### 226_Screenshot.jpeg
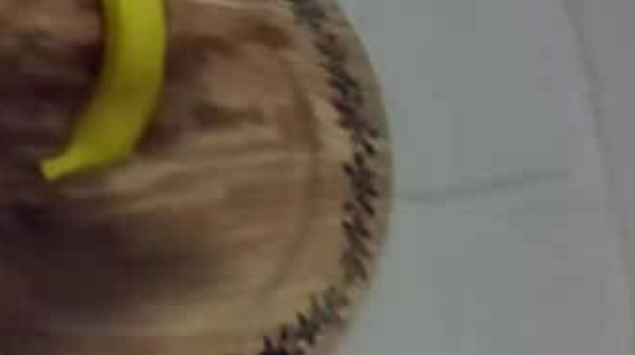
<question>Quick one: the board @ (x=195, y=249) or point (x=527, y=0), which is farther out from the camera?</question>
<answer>Point (x=527, y=0)</answer>
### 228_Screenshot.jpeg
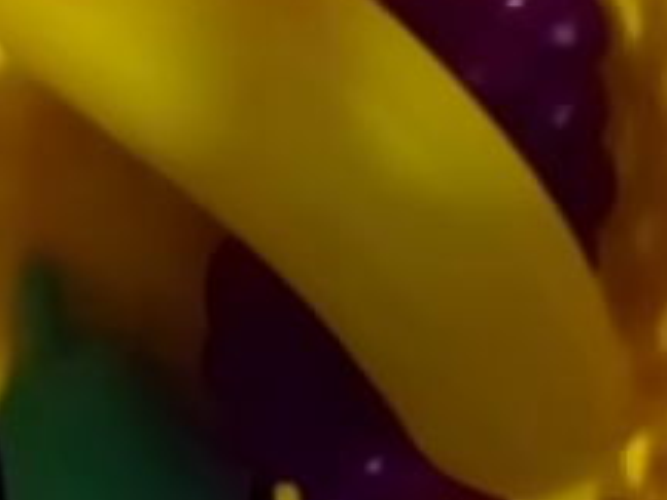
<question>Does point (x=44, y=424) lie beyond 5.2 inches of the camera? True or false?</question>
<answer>True</answer>
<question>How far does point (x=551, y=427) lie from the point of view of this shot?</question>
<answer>6.6 inches</answer>
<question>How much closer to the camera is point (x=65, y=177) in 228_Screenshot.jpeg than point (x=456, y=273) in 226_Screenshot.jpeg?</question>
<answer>10.1 inches</answer>
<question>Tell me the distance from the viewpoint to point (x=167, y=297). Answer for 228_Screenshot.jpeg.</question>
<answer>9.1 inches</answer>
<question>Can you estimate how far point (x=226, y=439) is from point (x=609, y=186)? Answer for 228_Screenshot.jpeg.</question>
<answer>3.2 inches</answer>
